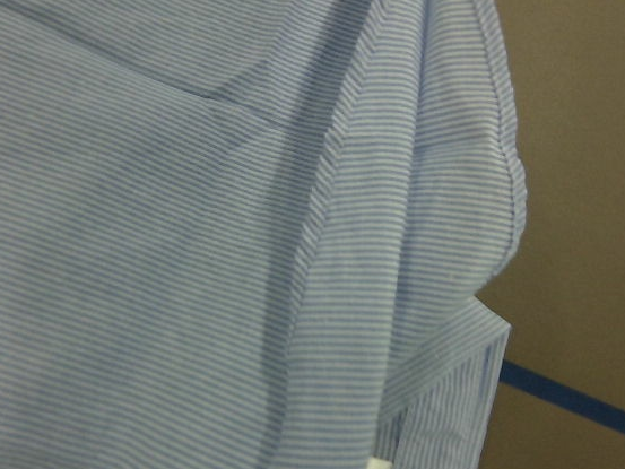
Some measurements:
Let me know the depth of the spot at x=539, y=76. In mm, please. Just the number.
266
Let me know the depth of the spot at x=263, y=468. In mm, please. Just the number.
189
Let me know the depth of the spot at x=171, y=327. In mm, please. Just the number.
197
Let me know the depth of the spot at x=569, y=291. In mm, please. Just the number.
245
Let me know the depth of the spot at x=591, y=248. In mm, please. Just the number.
252
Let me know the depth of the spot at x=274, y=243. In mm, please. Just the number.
209
